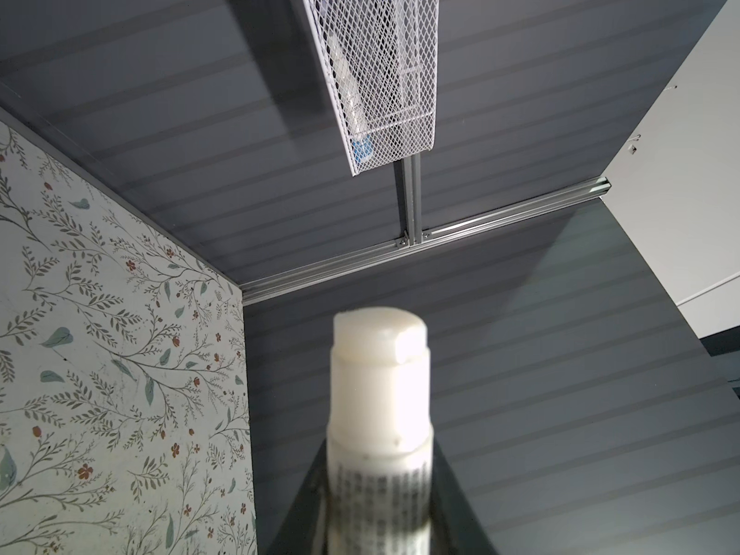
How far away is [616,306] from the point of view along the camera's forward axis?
0.65 meters

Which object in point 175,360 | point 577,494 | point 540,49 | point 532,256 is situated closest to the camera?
point 540,49

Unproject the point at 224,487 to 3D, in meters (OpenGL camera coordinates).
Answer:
(-0.244, -0.329, -0.528)

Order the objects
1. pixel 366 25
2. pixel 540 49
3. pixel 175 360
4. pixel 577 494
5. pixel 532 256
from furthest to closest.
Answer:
pixel 532 256 > pixel 577 494 > pixel 175 360 > pixel 540 49 > pixel 366 25

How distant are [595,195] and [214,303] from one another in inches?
36.00

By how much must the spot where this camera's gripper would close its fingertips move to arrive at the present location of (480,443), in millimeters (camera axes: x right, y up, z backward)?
(216, -253, -509)

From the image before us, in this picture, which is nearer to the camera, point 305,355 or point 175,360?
point 175,360

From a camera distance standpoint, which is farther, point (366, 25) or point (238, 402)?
point (238, 402)

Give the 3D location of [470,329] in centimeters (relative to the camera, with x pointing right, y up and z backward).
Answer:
(22.5, -10.8, -69.2)

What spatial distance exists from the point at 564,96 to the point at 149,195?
0.71m

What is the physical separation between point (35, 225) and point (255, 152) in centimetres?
26.7

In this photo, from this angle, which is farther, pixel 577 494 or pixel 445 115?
pixel 577 494

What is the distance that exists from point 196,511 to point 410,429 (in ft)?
1.80

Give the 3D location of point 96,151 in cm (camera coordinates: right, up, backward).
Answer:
(-37.4, 16.1, -43.5)

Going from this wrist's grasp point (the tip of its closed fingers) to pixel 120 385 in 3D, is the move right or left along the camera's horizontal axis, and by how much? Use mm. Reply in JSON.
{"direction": "left", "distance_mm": 312}

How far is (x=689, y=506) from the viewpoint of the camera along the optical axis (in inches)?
20.13

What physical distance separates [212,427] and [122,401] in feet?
0.58

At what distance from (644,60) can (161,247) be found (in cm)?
84.6

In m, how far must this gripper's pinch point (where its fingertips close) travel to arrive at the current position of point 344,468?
0.03

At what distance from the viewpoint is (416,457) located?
0.07 m

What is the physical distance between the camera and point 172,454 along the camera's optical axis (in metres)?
0.44

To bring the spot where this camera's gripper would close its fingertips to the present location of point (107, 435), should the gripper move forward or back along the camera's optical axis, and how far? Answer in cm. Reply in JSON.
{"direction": "forward", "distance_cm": 27.0}

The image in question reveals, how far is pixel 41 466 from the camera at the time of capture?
11.72 inches

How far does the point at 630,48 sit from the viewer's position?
46.8cm

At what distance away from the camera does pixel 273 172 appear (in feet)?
1.73

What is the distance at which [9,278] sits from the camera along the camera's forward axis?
0.31 m

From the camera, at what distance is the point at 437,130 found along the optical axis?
52.3 centimetres
